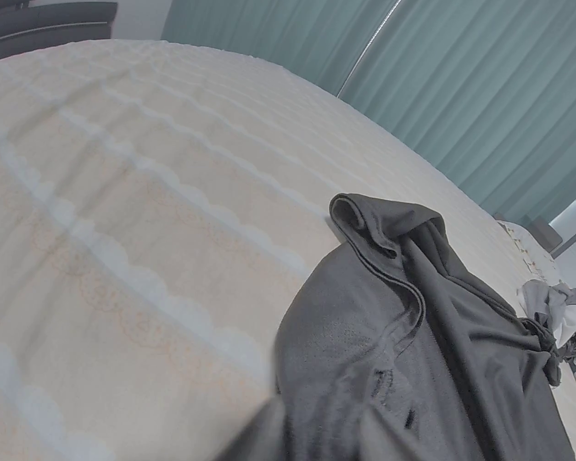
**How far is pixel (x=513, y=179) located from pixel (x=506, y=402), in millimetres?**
roughly 1702 mm

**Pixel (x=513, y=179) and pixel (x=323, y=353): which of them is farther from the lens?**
My answer is pixel (x=513, y=179).

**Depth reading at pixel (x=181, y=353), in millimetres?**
Around 94 mm.

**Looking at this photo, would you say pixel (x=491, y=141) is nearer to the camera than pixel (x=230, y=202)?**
no

